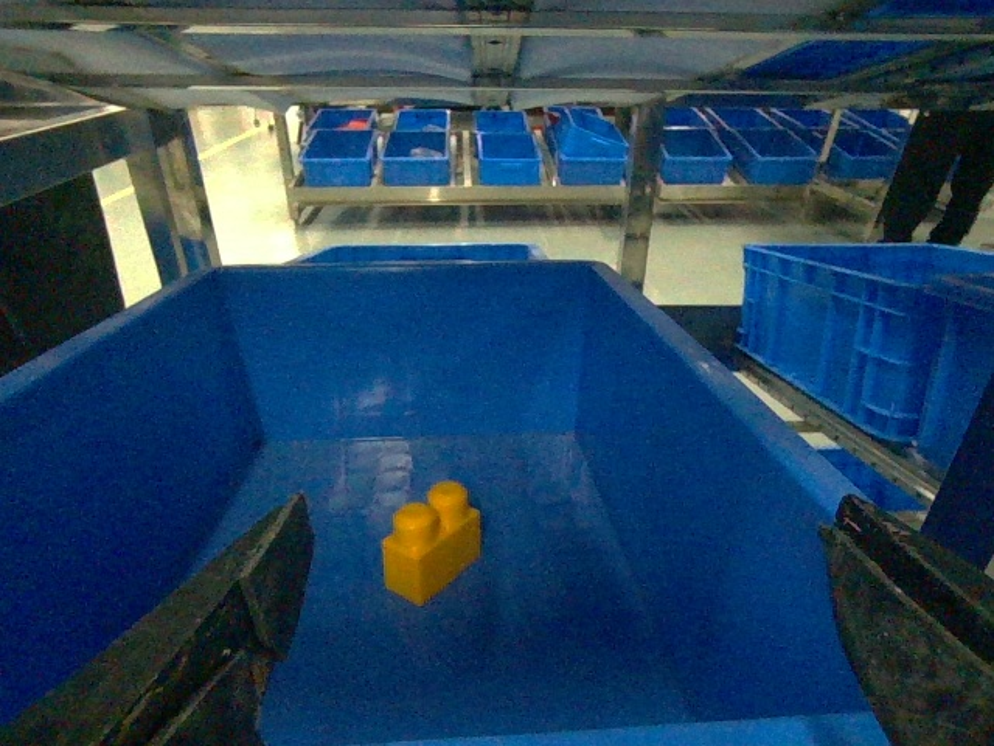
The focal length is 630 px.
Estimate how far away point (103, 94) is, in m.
0.648
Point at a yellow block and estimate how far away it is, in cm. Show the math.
Position in the image: (430, 541)
Edges: (384, 582), (471, 505)
Apparent span = sqrt((471 - 384)^2 + (582 - 505)^2) = 116 px
Physical span: about 7.4 cm
Depth = focal length * physical span / apparent span = 630 * 7.4 / 116 = 40.2 cm
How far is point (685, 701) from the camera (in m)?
0.327
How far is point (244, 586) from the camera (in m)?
0.079
